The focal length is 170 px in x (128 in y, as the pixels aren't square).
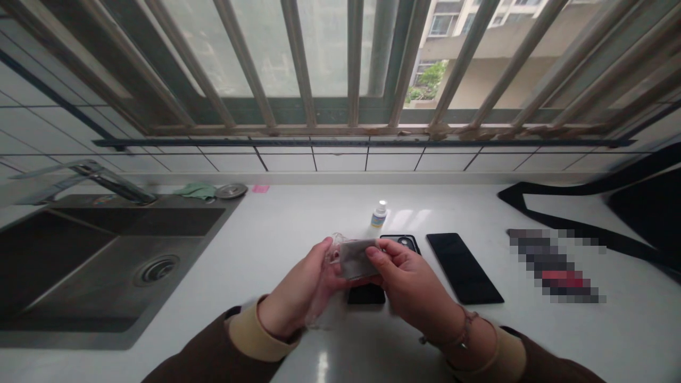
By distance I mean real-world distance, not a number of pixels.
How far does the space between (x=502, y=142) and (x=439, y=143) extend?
0.16m

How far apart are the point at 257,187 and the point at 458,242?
577mm

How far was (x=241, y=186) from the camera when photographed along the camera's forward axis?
20.72 inches

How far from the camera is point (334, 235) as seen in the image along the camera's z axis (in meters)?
0.28

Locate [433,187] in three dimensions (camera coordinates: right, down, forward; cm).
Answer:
(26.3, -1.9, 51.0)

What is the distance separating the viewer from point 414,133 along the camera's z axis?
16.31 inches

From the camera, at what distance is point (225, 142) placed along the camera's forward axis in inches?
17.32

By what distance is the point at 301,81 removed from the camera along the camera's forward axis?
341mm

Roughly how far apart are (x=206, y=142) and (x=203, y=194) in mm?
198

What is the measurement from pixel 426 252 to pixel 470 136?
0.38 meters

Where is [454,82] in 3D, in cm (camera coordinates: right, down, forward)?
(21.8, -29.2, 34.1)

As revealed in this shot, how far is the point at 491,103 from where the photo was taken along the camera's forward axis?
0.37 meters

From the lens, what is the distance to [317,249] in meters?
0.24

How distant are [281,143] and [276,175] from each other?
13.8 centimetres

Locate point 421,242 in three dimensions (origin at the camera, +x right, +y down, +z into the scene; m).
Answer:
(0.167, 0.147, 0.375)

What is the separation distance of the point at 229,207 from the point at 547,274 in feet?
2.42

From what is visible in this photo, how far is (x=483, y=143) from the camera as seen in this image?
0.44 meters

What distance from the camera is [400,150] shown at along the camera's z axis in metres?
0.46
